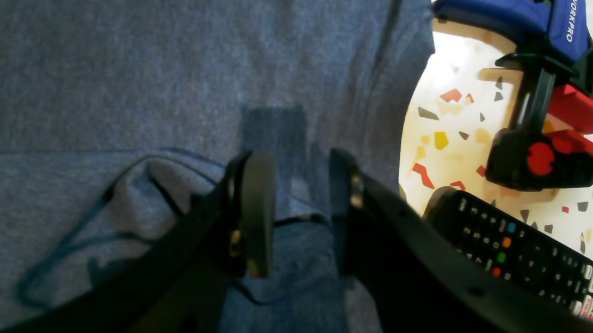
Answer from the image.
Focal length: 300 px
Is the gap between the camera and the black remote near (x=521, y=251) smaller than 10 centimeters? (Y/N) N.
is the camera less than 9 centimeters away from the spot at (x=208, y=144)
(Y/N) N.
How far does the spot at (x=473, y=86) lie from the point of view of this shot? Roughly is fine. 21 centimeters.
